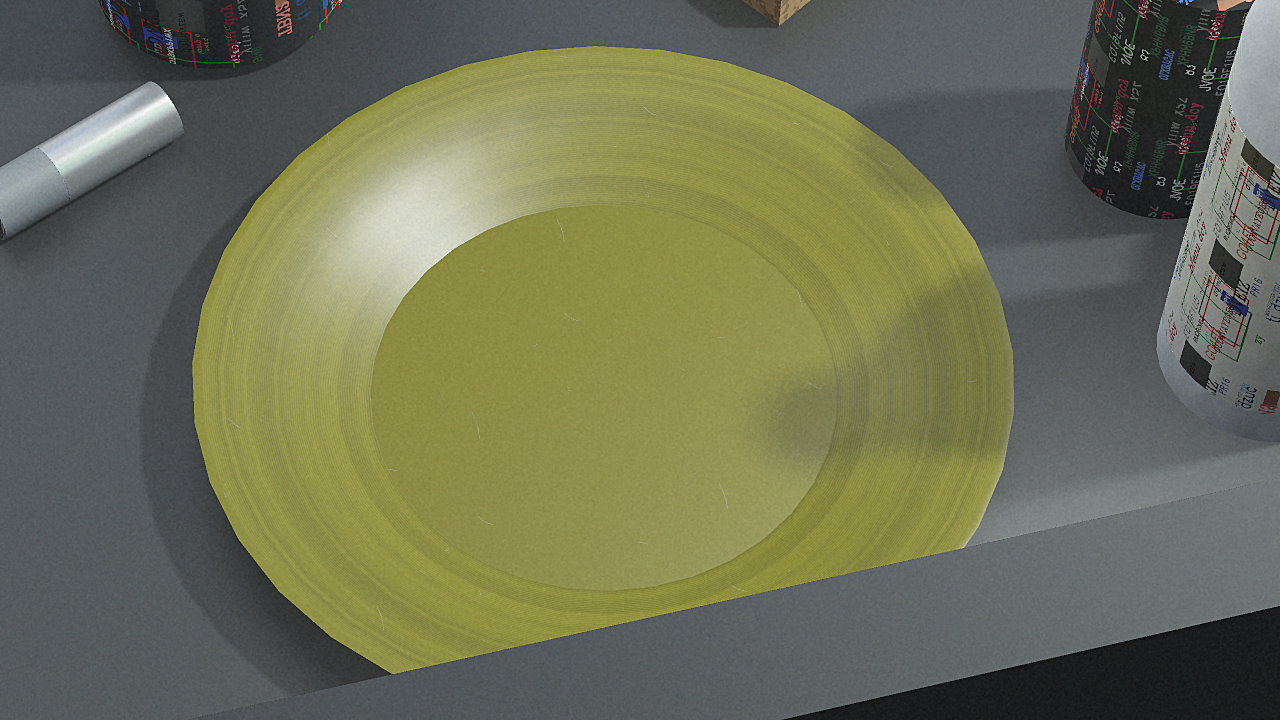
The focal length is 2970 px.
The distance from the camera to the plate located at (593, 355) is 94.4 centimetres.
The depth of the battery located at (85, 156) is 96.7 centimetres.
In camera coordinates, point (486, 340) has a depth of 94.6 centimetres.
